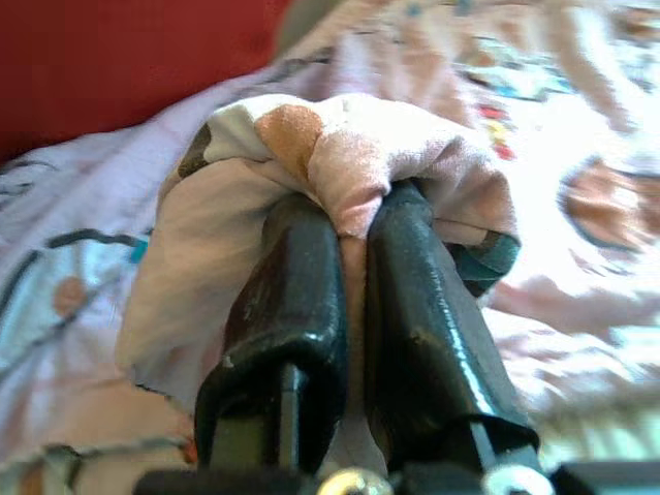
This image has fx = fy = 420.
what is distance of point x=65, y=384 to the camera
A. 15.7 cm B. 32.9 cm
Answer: B
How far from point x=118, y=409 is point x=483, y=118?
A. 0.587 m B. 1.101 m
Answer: A
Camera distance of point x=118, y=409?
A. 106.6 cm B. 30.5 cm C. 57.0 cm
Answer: B
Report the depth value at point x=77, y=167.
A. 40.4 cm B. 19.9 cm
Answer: A
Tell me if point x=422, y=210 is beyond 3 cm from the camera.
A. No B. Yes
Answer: B
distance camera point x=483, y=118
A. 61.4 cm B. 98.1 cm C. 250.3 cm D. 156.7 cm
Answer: A
